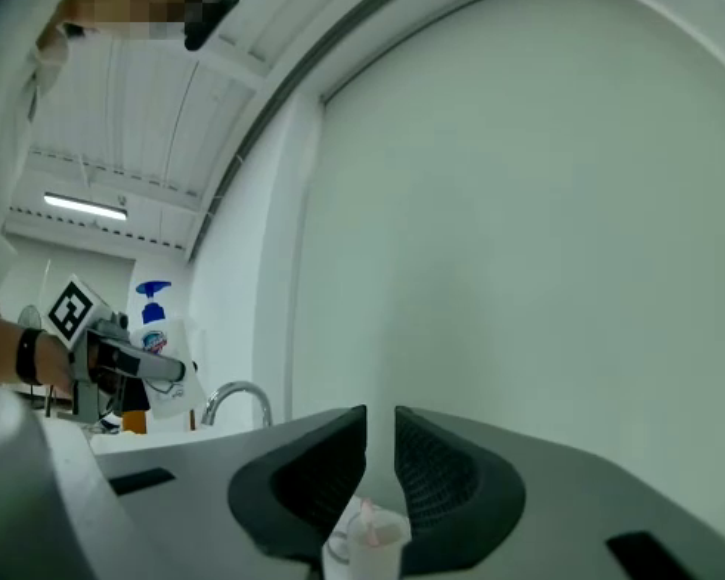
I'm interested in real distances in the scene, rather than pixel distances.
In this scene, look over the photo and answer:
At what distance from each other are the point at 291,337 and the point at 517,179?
2.595ft

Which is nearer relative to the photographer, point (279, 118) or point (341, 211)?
point (341, 211)

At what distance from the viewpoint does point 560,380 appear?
9.62 inches

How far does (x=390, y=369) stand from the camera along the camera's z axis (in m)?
0.467

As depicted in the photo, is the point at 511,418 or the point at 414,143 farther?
the point at 414,143

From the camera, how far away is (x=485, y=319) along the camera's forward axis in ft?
1.148

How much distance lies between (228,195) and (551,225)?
7.439ft

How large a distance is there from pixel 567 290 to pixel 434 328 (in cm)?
24.3

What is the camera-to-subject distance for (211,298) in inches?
52.99

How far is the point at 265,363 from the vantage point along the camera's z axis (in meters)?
0.690

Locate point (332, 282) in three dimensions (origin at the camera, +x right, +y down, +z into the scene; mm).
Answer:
(-89, -22, 671)

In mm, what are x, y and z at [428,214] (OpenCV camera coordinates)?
(147, -171, 476)

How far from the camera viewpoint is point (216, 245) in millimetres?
1637

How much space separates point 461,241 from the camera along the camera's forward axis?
1.342 ft

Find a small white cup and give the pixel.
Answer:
[372, 549]

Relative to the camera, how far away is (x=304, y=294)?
30.58 inches

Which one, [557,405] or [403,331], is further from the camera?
[403,331]

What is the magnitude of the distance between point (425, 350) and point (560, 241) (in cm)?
31.3
